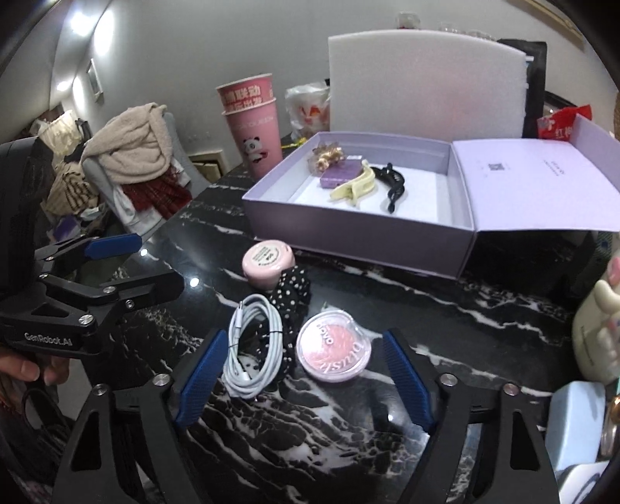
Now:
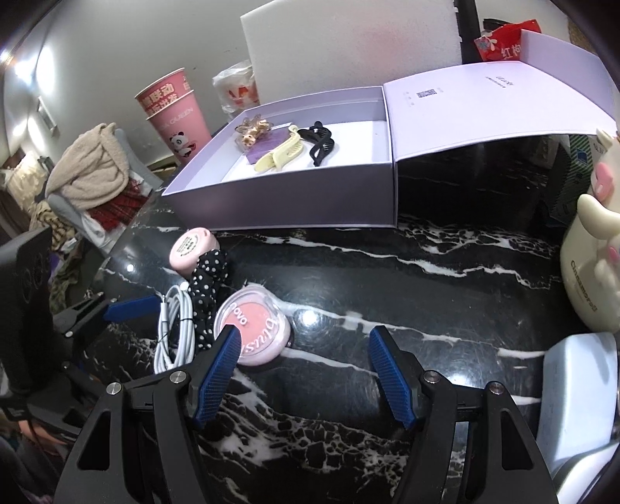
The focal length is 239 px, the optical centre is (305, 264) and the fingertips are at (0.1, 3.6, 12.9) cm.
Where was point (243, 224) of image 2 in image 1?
[320, 247]
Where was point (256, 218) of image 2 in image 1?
[335, 245]
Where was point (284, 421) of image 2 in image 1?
[357, 433]
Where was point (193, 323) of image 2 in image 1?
[281, 336]
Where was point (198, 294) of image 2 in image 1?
[283, 308]
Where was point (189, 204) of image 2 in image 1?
[266, 215]
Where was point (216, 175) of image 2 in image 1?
[289, 190]
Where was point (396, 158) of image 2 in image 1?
[478, 228]
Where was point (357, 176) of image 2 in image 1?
[438, 234]
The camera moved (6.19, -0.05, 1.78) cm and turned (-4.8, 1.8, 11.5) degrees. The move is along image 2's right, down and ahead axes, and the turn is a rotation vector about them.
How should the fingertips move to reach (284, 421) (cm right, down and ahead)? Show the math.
Match in image 1: (357, 433)
Lens distortion: too large to triangulate
Depth ≈ 11.6 cm
Right of the camera ≈ -1.2 cm
Down from the camera ≈ 9.0 cm
From the fingertips = (right, down, depth) - fingertips = (-1.2, 9.0, 11.6) - (0.1, 3.6, 12.9) = (-1.3, 5.4, -1.3) cm
If I closed now, would that point be between the fingertips? no
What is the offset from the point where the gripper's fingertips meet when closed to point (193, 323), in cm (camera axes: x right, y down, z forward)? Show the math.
Match in image 1: (281, 336)
Lens distortion: too large to triangulate
Depth ≈ 14.3 cm
Right of the camera ≈ -7.5 cm
Down from the camera ≈ 3.9 cm
From the fingertips = (right, down, depth) - fingertips = (-7.5, 3.9, 14.3) - (0.1, 3.6, 12.9) = (-7.6, 0.3, 1.4) cm
If I closed now, would that point be between the fingertips? no
